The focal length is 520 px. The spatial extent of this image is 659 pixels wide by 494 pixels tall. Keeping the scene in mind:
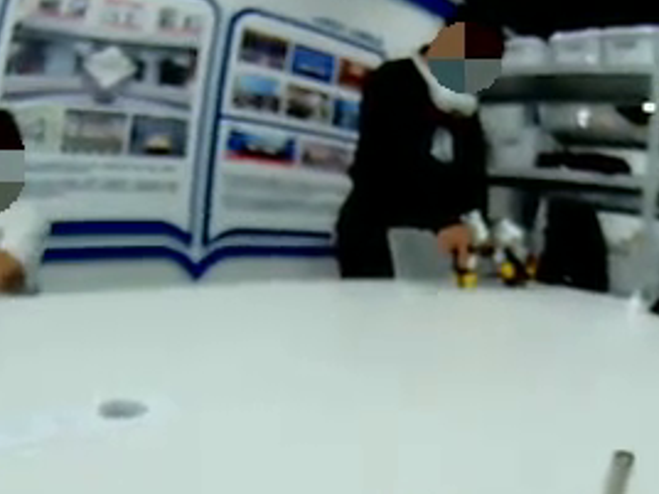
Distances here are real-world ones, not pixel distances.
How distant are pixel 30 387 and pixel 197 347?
8.12 inches

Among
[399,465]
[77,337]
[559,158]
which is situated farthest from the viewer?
[559,158]

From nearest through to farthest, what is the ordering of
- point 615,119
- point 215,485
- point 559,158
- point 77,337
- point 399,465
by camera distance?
point 215,485, point 399,465, point 77,337, point 559,158, point 615,119

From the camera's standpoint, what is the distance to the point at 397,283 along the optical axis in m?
1.290

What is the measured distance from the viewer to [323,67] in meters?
2.565

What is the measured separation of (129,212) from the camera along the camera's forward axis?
2.037 meters

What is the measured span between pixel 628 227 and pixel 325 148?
1.583m

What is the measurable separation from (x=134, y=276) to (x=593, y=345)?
6.007 feet

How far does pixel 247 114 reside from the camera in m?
2.332

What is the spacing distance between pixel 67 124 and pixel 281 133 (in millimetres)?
1015

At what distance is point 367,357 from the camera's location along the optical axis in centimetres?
57.2

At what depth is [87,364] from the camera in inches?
18.56

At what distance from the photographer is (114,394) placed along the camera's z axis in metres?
0.399

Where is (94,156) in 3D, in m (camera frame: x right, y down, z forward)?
(-0.932, -0.389, 1.913)

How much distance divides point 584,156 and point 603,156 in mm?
95

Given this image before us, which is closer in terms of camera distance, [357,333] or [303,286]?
[357,333]

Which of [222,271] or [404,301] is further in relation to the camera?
[222,271]

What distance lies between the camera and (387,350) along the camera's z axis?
1.996ft

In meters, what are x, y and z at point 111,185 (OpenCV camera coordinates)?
(-0.876, -0.273, 1.976)

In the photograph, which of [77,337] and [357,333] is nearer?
[77,337]

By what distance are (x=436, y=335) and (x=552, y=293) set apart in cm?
81.0

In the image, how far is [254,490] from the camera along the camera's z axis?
26.8cm

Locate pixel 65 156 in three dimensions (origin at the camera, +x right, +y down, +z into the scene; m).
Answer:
(-1.027, -0.388, 1.833)
